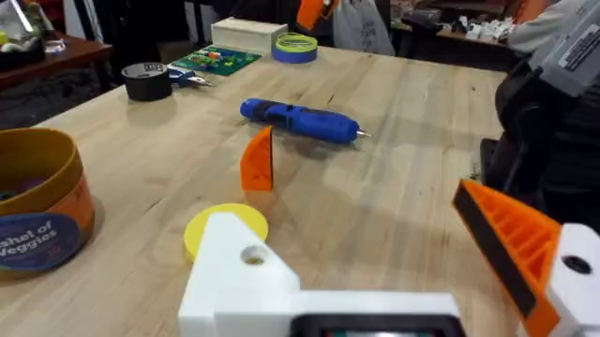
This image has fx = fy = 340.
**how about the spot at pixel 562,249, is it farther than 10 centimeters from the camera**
yes

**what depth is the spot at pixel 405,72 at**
82.6 centimeters

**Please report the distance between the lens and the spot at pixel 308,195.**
44.4 centimeters

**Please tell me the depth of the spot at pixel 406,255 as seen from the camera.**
36.7 centimeters

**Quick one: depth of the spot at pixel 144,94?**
65.6 centimeters

